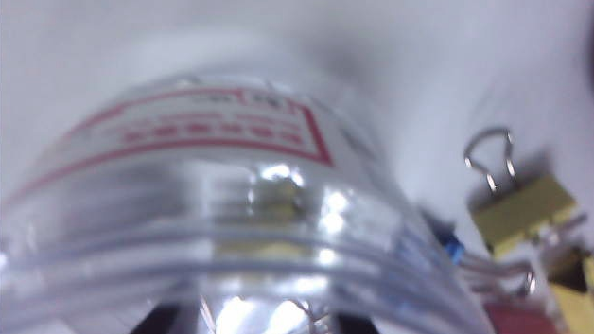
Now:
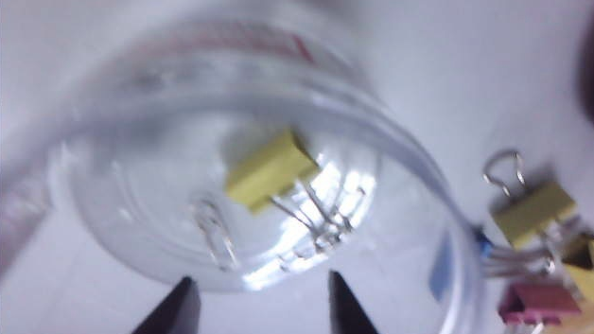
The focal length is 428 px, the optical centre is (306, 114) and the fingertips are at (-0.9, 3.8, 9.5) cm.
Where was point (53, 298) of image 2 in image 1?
out of view
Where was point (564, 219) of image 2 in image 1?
[559, 221]
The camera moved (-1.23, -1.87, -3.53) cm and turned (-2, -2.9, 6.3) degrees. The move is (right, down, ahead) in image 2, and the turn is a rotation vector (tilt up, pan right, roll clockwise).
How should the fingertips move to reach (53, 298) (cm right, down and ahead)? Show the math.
Match in image 1: out of view, so can't triangulate
Depth by eye: about 14.3 cm
Right of the camera = (x - centre x) * depth / focal length = (53 - 306) * 14.3 / 428 = -8.5 cm
Down from the camera = (y - centre y) * depth / focal length = (298 - 114) * 14.3 / 428 = 6.1 cm
From the fingertips = (right, down, depth) - fingertips = (-8.5, 6.1, 14.3) - (-0.9, 3.8, 9.5) = (-7.6, 2.3, 4.8) cm
Would the fingertips close on that exact spot? no
